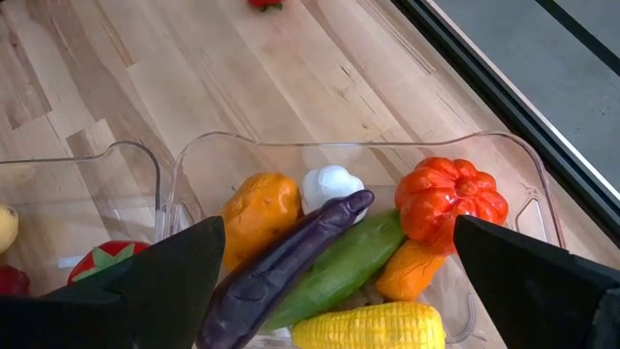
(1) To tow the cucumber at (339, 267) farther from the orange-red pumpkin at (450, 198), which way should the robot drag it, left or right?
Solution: left
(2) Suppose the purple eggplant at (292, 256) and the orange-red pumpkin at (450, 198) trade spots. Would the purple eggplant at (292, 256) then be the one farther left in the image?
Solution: no
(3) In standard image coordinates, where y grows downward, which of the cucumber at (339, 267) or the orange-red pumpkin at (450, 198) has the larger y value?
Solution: the cucumber
